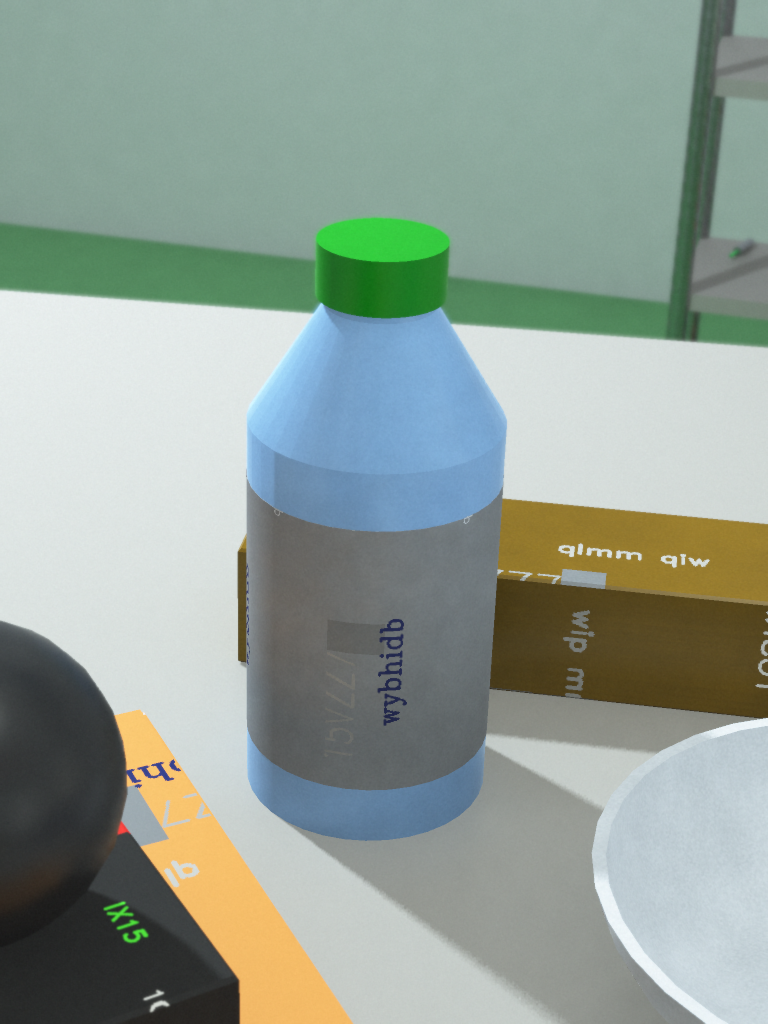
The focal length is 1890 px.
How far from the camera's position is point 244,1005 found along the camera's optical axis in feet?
1.191

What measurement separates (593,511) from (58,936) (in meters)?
0.252

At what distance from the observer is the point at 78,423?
2.197 ft

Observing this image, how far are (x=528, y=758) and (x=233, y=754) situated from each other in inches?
3.03

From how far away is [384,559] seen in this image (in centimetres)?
42.4

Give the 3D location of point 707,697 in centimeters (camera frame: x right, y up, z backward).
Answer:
(8.8, -5.0, -51.3)

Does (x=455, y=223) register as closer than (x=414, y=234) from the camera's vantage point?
No

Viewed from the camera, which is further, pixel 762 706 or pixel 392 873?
pixel 762 706

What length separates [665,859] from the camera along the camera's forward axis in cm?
42.7

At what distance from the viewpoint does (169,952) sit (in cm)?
32.7

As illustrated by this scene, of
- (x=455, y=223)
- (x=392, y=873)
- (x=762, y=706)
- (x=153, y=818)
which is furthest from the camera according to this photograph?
(x=455, y=223)

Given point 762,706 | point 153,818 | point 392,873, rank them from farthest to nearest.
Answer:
1. point 762,706
2. point 392,873
3. point 153,818

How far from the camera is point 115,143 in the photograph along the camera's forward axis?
330.6 cm

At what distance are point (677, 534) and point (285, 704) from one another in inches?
5.43

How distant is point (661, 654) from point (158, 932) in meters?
0.214

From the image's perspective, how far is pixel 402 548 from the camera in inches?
16.69

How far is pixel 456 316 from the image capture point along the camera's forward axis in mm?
3088

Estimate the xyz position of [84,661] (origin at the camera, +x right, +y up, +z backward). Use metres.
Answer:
(-0.084, -0.042, -0.529)

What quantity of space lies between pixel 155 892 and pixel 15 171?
10.409 ft

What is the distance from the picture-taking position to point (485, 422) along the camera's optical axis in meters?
0.429

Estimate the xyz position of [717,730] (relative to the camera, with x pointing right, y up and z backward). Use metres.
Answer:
(0.078, -0.051, -0.443)

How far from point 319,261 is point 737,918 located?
0.176 metres
